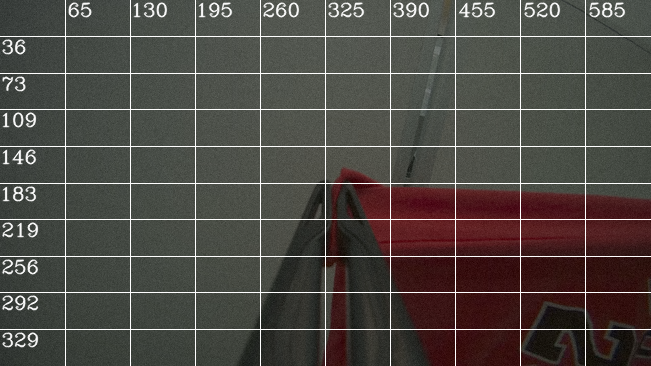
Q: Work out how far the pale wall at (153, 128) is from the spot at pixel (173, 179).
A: 90 millimeters.
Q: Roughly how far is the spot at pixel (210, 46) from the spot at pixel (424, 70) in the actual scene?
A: 384 millimeters.
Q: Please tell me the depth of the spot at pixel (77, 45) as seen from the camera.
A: 357 millimeters.
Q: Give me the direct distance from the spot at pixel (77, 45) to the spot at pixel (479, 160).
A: 753 millimeters.
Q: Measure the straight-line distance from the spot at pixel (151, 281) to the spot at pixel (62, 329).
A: 189 millimeters.
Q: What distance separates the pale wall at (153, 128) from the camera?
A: 399 millimeters.
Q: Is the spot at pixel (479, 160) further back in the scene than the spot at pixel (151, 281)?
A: Yes.
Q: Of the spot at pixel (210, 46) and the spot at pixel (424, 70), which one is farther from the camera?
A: The spot at pixel (424, 70).
